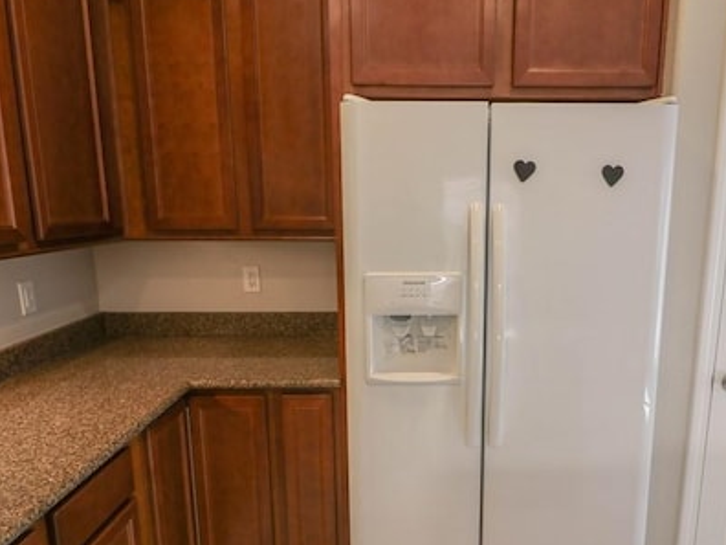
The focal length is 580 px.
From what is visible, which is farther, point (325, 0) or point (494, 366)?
point (325, 0)

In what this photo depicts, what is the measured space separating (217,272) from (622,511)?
1860 mm

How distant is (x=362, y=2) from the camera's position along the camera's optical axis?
169cm

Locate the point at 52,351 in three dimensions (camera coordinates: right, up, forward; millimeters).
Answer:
(-1158, -304, 2292)

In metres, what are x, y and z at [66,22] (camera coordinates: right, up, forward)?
(-0.94, 0.79, 2.02)

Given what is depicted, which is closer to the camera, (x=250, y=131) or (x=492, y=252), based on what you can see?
(x=492, y=252)

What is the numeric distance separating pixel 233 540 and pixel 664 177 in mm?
1926

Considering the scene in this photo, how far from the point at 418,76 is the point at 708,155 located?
956mm

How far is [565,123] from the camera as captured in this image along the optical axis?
1.58 metres

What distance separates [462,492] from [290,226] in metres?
1.17

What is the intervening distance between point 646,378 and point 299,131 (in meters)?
1.48

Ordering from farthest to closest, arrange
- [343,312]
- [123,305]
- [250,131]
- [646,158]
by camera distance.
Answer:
[123,305] > [250,131] > [343,312] > [646,158]

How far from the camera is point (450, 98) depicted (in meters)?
1.72

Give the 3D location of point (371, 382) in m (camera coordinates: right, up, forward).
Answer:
(0.03, -0.33, 1.70)

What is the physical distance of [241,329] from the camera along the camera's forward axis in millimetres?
2609

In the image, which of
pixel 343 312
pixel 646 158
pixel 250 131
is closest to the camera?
pixel 646 158

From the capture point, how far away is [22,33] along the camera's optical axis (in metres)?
1.77

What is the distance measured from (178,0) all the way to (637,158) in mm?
1675

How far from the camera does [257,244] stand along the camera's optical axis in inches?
101

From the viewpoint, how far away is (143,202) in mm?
2309

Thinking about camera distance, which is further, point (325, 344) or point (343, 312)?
point (325, 344)

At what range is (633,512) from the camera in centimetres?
170

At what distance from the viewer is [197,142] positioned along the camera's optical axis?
2.26m
